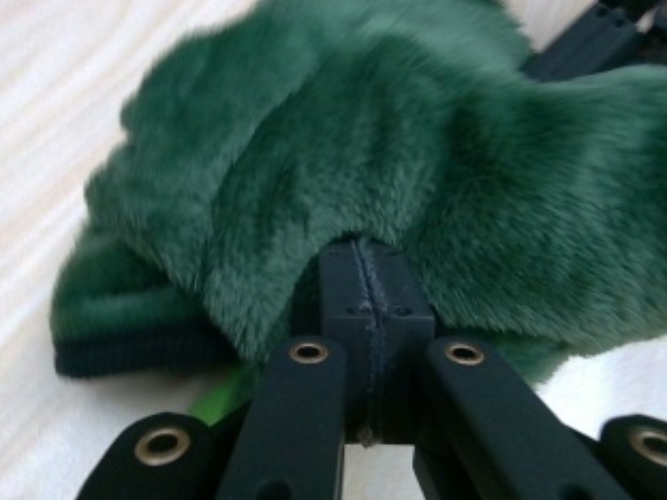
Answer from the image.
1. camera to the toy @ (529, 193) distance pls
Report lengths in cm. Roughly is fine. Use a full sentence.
In camera coordinates, the toy @ (529, 193) has a depth of 10 centimeters.
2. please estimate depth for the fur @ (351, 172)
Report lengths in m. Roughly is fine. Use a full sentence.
The depth of the fur @ (351, 172) is 0.11 meters.
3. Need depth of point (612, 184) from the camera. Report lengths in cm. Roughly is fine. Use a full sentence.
Point (612, 184) is at a depth of 9 centimeters.
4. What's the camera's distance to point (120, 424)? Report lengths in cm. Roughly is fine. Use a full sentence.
Point (120, 424) lies at roughly 12 centimeters from the camera.
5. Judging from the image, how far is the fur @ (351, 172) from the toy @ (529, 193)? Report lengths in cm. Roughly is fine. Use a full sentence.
As the crow flies, the fur @ (351, 172) to the toy @ (529, 193) is 4 centimeters.
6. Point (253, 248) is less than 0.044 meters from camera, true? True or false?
False.
